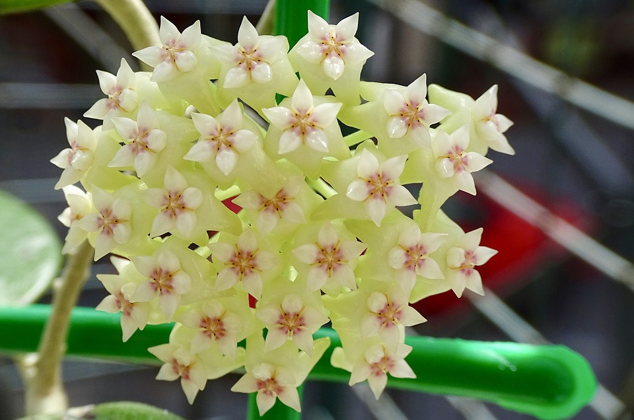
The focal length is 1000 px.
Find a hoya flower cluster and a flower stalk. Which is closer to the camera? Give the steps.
Hoya flower cluster: at (283, 203), depth ≈ 11.9 cm
Flower stalk: at (55, 339), depth ≈ 15.5 cm
Comparison: 11.9 < 15.5
Answer: hoya flower cluster
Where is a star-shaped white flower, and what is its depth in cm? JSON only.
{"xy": [123, 300], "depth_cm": 12.9}
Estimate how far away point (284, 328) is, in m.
0.123
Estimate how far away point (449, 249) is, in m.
0.130
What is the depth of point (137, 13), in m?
0.145
